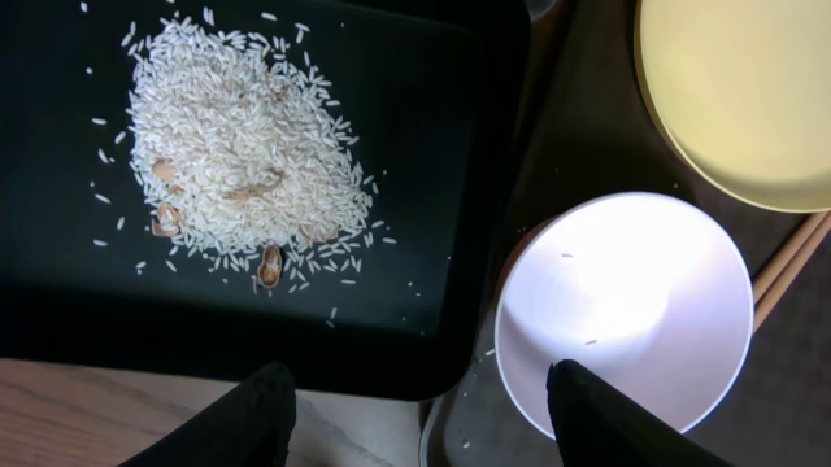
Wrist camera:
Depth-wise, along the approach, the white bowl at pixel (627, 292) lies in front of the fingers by 4.8 in.
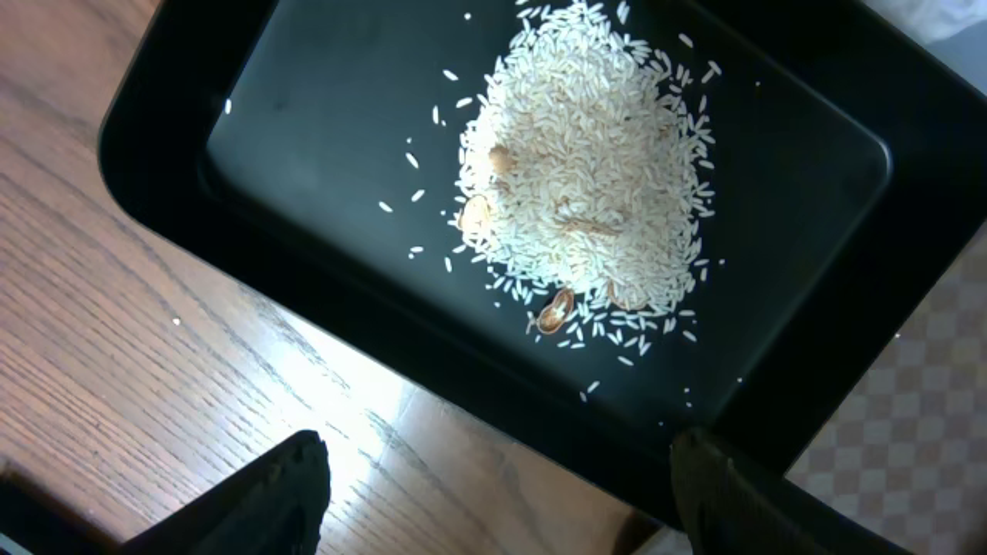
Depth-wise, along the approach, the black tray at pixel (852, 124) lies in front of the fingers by 5.5 in.
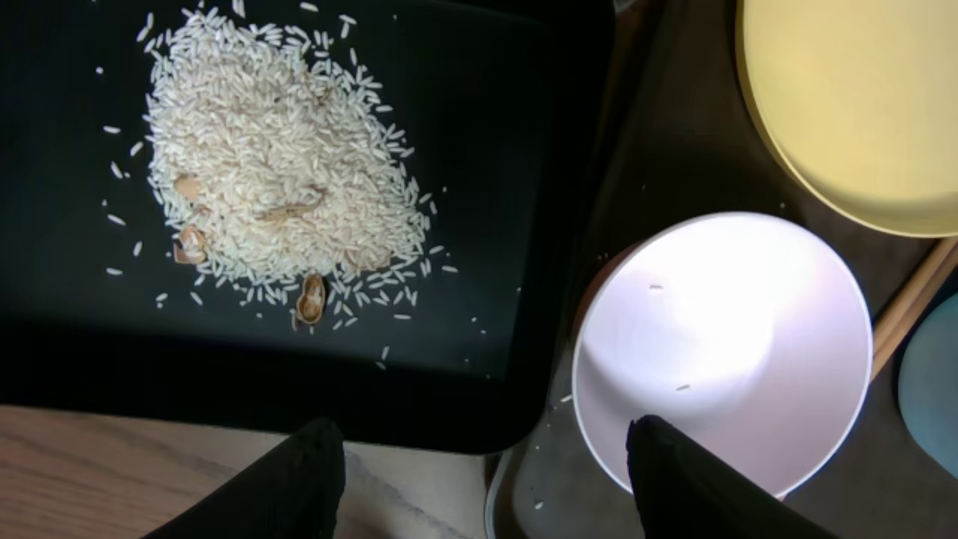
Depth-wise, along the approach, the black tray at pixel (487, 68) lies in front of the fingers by 5.9 in.
